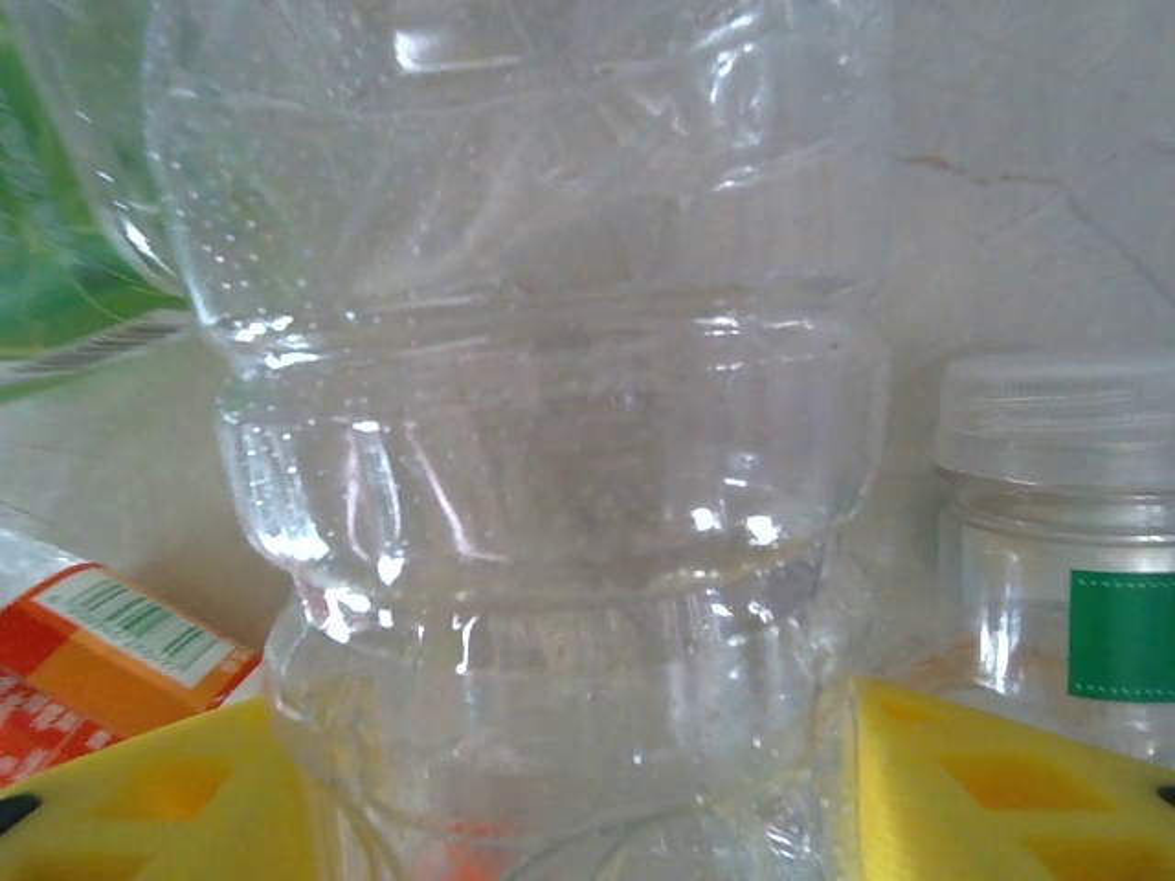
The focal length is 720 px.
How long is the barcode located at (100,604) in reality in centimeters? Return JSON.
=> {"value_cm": 3.3}
